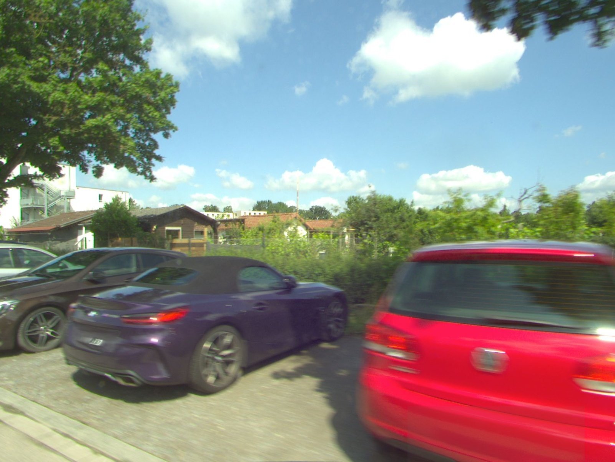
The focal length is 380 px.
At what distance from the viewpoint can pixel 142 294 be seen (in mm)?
3674

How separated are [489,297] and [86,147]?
472 inches

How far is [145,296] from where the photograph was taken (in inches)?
146

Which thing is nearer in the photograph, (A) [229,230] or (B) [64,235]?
(B) [64,235]

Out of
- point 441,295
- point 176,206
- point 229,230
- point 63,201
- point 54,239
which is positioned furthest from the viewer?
point 63,201

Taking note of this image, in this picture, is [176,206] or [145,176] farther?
[176,206]

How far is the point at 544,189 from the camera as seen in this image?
34.4 feet

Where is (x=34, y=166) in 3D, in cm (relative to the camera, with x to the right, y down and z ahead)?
(-718, -164, 971)

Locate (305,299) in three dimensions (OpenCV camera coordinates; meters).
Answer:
(-0.03, 0.89, 5.09)

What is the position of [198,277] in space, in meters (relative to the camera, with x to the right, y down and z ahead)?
(-1.18, 0.48, 4.04)

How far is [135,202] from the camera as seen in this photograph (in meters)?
30.8

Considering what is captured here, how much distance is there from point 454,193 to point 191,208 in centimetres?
1216

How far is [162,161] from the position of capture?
12107 millimetres

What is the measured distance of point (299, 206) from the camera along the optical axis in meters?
23.7

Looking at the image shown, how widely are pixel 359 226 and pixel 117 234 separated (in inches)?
419

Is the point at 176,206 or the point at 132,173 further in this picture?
the point at 176,206

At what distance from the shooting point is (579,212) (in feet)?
31.0

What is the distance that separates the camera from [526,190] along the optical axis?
14149 mm

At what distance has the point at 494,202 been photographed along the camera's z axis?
1014 centimetres

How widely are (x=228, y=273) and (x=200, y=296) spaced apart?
552 millimetres

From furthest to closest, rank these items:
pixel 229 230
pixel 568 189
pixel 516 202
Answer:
1. pixel 229 230
2. pixel 516 202
3. pixel 568 189

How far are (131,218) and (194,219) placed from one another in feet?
11.6

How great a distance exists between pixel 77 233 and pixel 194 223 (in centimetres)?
742
